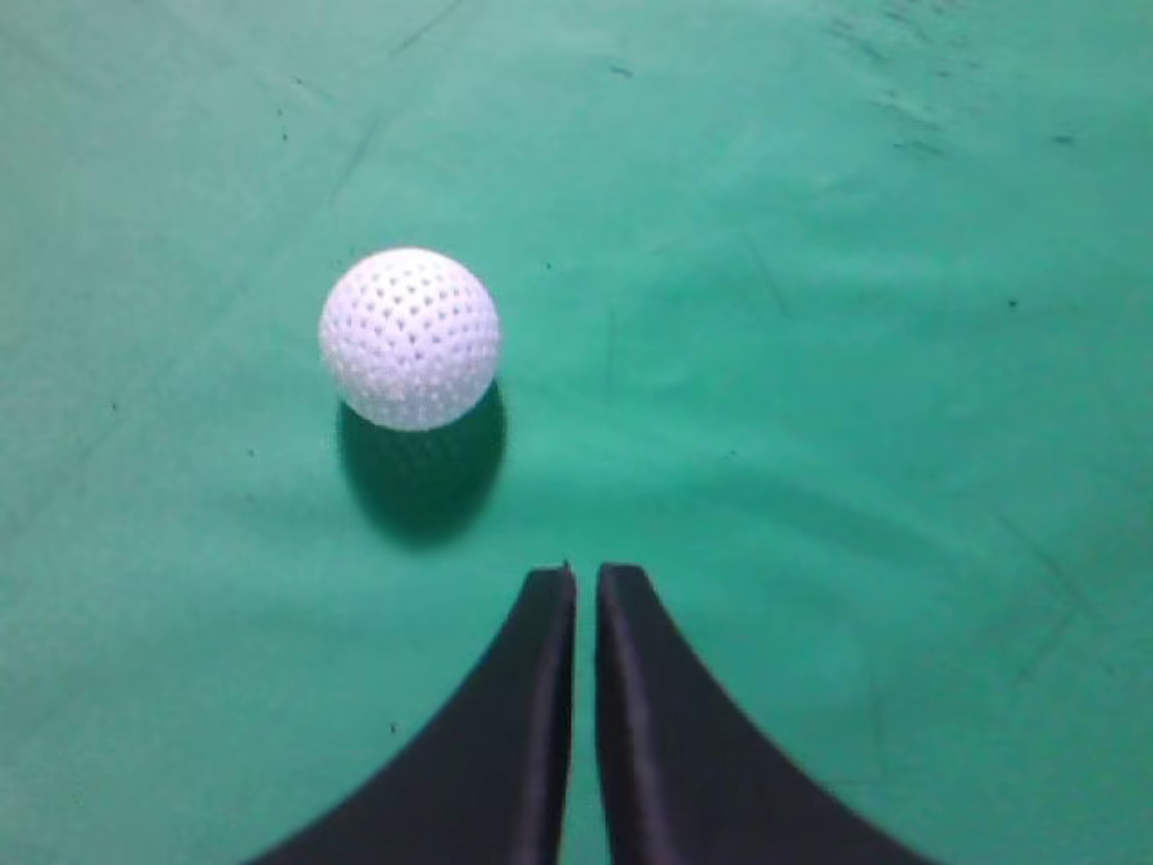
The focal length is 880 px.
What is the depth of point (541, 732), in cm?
7.9
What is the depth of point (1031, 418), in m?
0.230
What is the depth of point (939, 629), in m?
0.217
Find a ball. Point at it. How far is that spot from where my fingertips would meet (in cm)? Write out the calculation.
Where the fingertips would meet: pixel (593, 636), depth ≈ 12.0 cm
Ball: pixel (409, 325), depth ≈ 18.2 cm
Forward = object depth − fingertip depth = 18.2 − 12.0 = 6.2 cm
Right of the fingertips ≈ -3.6 cm
Down from the fingertips ≈ -4.8 cm
Distance = √(forward² + right² + down²) = √(6.2² + (-3.6)² + (-4.8)²) = 8.6 cm
